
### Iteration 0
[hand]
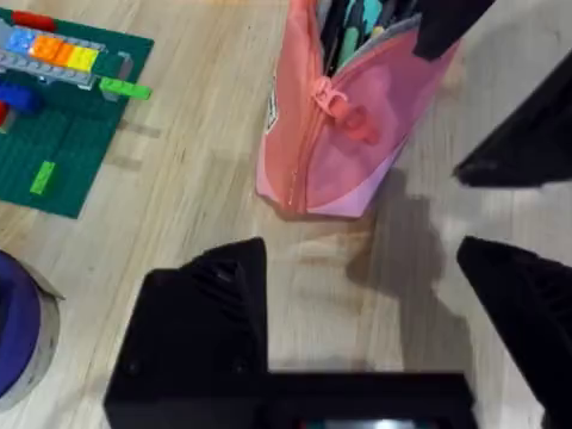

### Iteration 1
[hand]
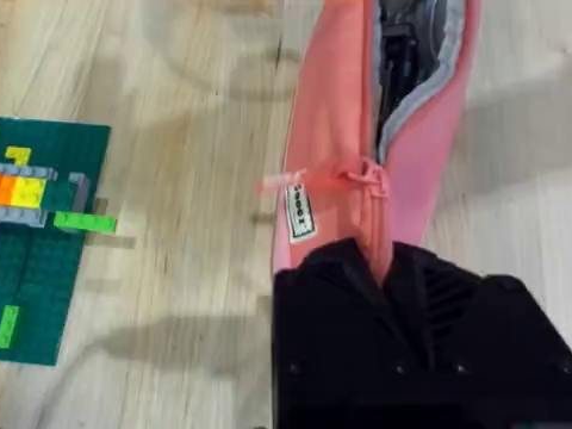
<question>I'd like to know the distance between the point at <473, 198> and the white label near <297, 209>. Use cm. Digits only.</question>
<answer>14.2</answer>
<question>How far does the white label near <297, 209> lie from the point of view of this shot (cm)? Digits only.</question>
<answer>21.6</answer>
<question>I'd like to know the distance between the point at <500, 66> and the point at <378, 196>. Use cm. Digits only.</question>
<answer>21.0</answer>
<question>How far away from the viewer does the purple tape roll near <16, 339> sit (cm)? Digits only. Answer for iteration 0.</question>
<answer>22.0</answer>
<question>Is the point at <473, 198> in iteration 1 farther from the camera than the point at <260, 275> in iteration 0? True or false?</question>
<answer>true</answer>
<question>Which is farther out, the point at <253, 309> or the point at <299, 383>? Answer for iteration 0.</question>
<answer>point at <253, 309></answer>
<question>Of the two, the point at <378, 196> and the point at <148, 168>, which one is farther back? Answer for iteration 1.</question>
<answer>point at <148, 168></answer>
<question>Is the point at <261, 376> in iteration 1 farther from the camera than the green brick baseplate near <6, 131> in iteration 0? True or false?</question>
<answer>false</answer>
